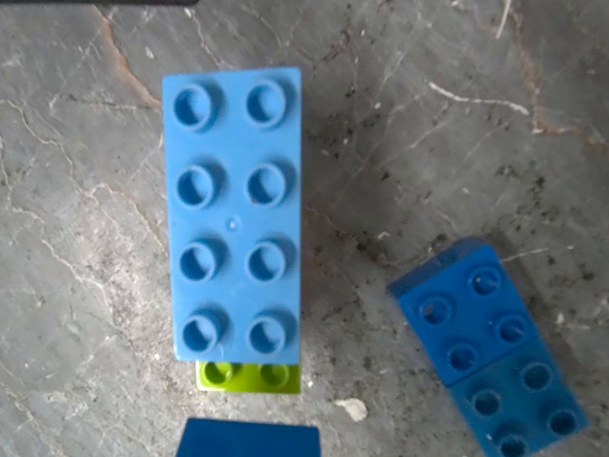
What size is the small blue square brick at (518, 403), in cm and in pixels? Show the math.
Real size ≈ 3.1 cm
Endpoints: (472, 430), (562, 379)
Apparent size = √((562 - 472)² + (430 - 379)²) = 103 px
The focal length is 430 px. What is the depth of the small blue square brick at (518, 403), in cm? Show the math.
Depth = focal length × real size / apparent size = 430 × 3.1 / 103 = 12.9 cm
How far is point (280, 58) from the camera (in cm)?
14.7
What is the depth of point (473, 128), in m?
0.142
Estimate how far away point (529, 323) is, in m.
0.131
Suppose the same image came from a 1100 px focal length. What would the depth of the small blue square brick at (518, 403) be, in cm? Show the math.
Depth = focal length × real size / apparent size = 1100 × 3.1 / 103 = 33.1 cm
